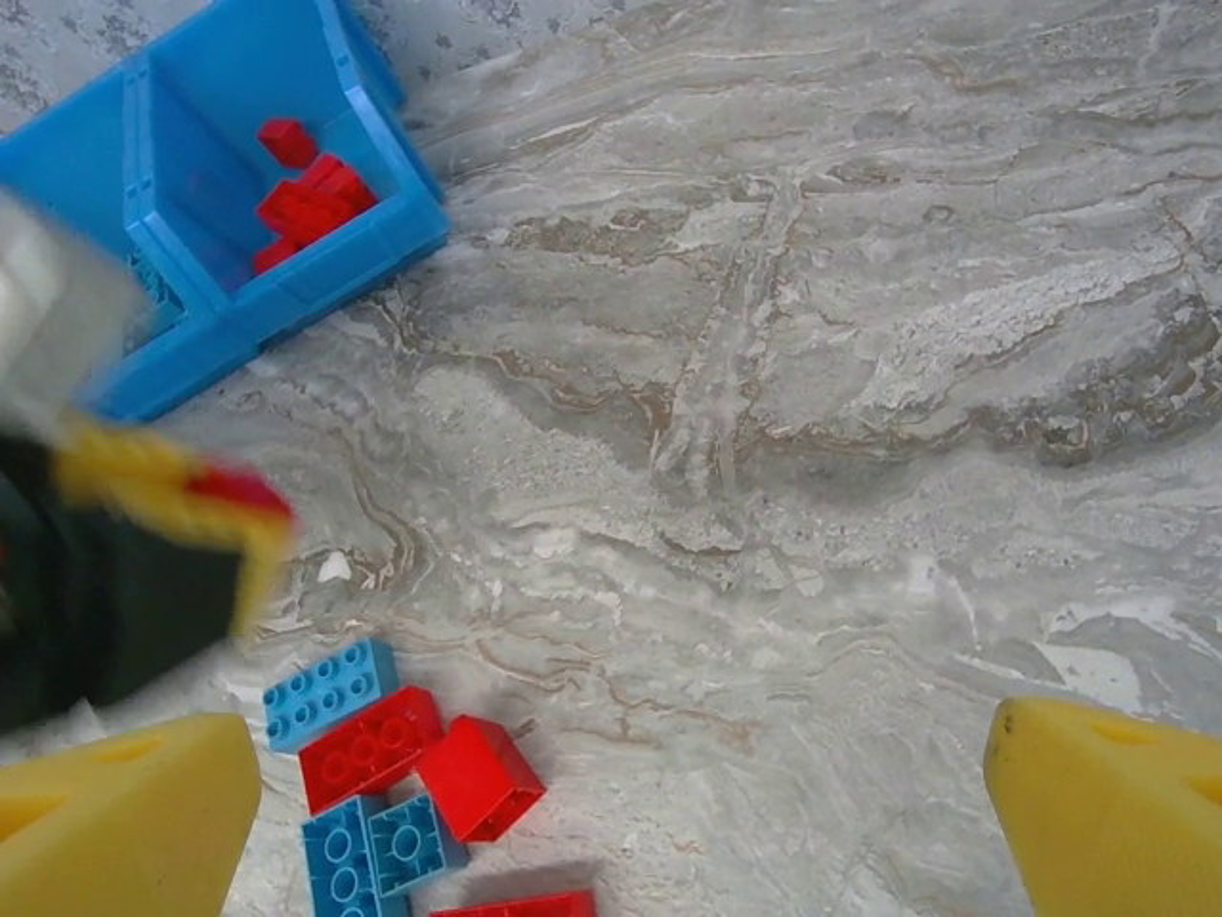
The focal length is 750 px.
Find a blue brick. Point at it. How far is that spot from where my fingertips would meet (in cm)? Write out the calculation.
Where the fingertips would meet: at (622, 741), depth ≈ 9.3 cm
Blue brick: at (312, 702), depth ≈ 35.9 cm
Forward = object depth − fingertip depth = 35.9 − 9.3 = 26.6 cm
Right of the fingertips ≈ -14.7 cm
Down from the fingertips ≈ 8.2 cm
Total distance = √(forward² + right² + down²) = √(26.6² + (-14.7)² + 8.2²) = 31.5 cm
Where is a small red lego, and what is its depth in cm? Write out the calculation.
Position in the image: (478, 774)
Edge pixels: (439, 742), (516, 819)
Span in the image = √((516 − 439)² + (819 − 742)²) = 109 px
Physical span ≈ 4.6 cm
Distance = focal length × physical span ÷ span in the image = 750 × 4.6 ÷ 109 = 31.7 cm
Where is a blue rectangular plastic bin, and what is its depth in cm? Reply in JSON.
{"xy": [149, 161], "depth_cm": 45.7}
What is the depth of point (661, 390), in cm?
39.4
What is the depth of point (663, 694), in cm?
32.5
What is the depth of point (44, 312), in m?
0.156
